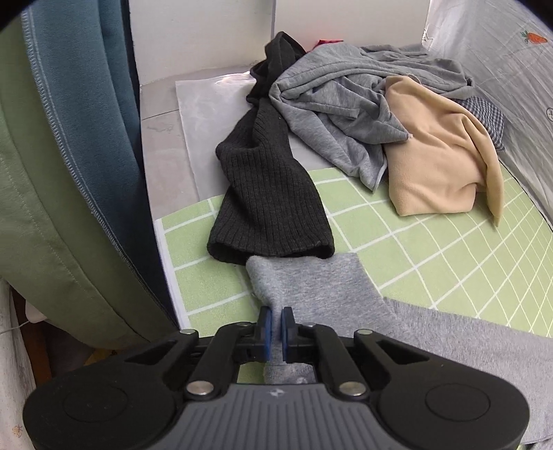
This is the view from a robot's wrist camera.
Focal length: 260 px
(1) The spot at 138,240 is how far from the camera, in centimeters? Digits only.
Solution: 30.5
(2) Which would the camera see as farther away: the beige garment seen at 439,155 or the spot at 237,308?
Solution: beige garment seen at 439,155
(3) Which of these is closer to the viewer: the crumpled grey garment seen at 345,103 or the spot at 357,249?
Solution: spot at 357,249
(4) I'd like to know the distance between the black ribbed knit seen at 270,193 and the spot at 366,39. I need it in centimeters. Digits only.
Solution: 45.0
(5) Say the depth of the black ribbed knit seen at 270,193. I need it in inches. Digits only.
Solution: 8.4
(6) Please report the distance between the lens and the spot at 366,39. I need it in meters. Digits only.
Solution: 0.366
